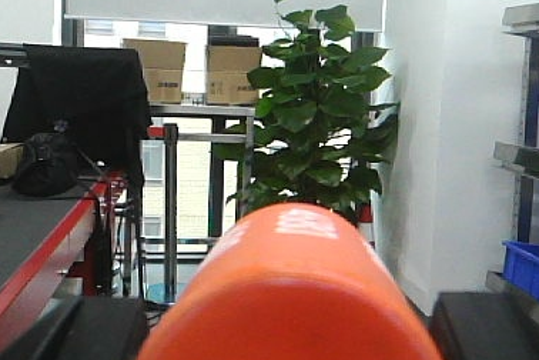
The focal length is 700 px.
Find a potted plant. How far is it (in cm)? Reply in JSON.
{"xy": [324, 135], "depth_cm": 274.7}
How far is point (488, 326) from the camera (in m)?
0.10
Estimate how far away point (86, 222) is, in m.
1.65
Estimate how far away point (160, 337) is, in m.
0.10
